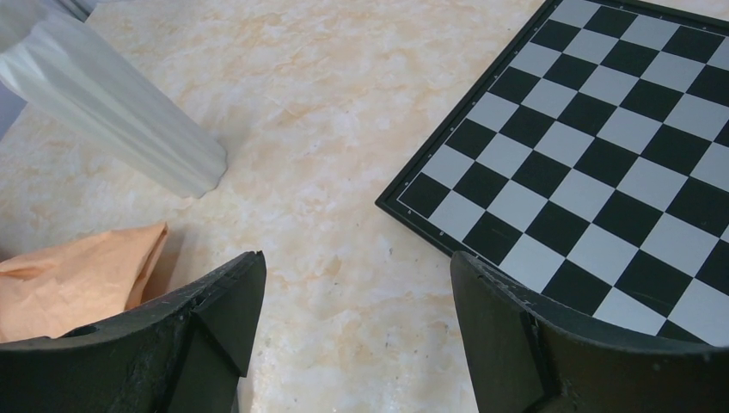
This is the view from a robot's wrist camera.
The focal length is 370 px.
Which gripper side, left or right, should face away from the white ribbed vase for a sideways push, as the camera sees it?
Answer: right
Gust hitting the white ribbed vase on its outward-facing side: would it move right or left in the photo?
Answer: right
